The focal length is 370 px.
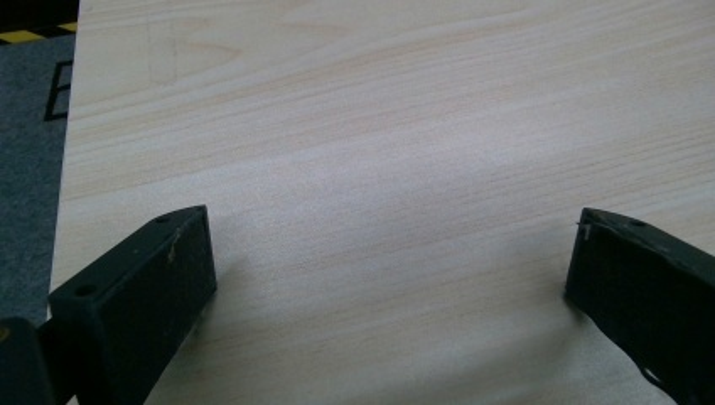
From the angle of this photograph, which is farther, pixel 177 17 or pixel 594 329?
pixel 177 17

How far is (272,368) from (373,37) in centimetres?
11.8

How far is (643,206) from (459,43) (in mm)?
82

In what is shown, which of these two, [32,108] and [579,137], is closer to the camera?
[579,137]

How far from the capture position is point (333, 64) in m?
0.13

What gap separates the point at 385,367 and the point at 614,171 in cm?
9.0

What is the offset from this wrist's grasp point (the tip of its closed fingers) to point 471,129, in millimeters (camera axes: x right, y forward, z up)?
(28, 9, 32)

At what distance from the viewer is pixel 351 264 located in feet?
0.34

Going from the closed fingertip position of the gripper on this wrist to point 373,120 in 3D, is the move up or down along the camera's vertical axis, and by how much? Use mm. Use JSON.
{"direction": "up", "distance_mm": 36}

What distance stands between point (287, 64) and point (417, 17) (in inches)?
2.15

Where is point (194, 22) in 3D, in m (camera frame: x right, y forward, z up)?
(-0.065, 0.146, 0.072)

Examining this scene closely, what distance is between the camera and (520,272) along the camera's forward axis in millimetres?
103

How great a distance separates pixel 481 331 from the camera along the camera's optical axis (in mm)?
96

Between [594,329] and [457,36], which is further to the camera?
[457,36]

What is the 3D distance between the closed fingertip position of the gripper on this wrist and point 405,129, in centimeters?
3.5

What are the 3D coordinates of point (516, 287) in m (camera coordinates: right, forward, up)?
(0.044, 0.101, -0.023)

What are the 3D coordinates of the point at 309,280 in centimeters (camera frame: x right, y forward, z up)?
(-1.4, 10.3, -2.2)

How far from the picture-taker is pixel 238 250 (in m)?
0.11

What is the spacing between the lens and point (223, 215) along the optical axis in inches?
4.41

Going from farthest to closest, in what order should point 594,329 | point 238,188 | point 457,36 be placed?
point 457,36, point 238,188, point 594,329

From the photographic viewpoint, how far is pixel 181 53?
0.460 ft

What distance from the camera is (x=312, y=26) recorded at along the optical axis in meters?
0.14

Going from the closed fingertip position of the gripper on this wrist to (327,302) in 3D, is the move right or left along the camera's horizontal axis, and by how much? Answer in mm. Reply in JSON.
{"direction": "left", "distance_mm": 18}

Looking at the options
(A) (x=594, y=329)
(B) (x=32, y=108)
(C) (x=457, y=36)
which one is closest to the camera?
(A) (x=594, y=329)

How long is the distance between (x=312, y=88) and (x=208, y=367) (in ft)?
0.31

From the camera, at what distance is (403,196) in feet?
0.37

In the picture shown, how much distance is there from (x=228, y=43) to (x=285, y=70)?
28 mm
